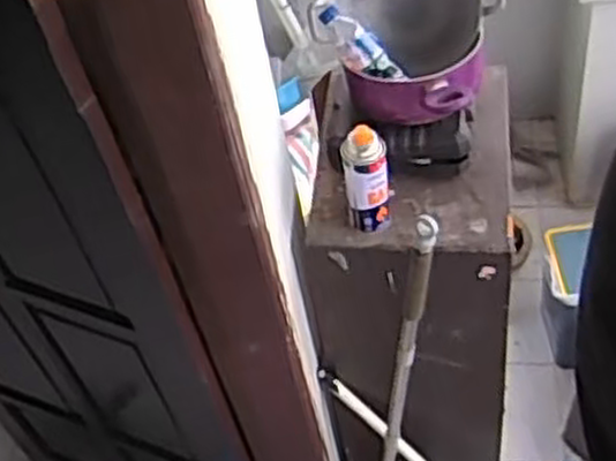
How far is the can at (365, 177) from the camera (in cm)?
136.1
